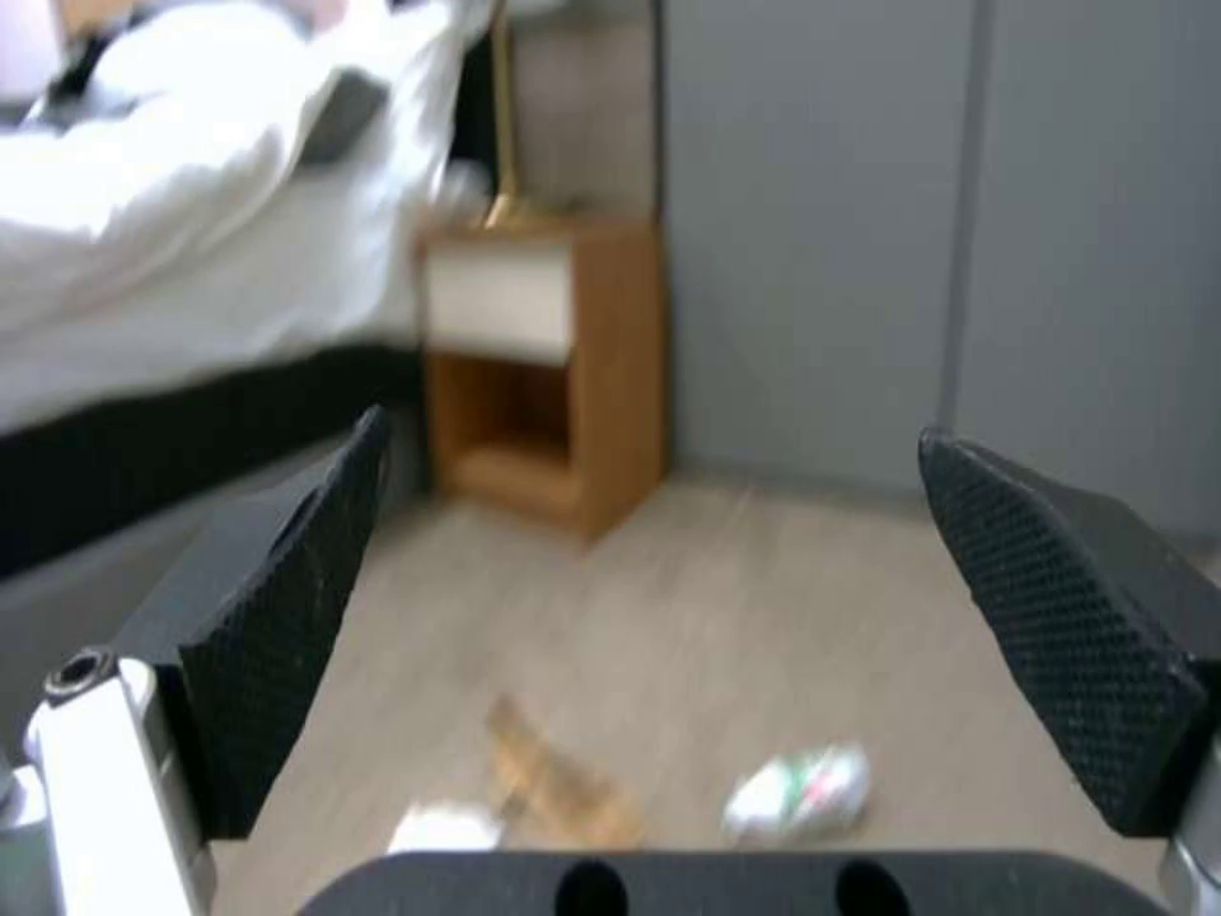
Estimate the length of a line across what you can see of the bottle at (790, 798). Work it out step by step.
True size ≈ 13.3 cm
Edges: (723, 812), (868, 783)
Apparent size = sqrt((868 - 723)^2 + (812 - 783)^2) = 148 px
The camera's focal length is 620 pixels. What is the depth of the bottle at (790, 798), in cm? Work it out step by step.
Depth = focal length * true size / apparent size = 620 * 13.3 / 148 = 55.7 cm
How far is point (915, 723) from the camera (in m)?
0.673
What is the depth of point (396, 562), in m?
1.046
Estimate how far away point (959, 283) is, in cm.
100.5
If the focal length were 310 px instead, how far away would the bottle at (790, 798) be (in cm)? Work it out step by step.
Depth = focal length * true size / apparent size = 310 * 13.3 / 148 = 27.9 cm
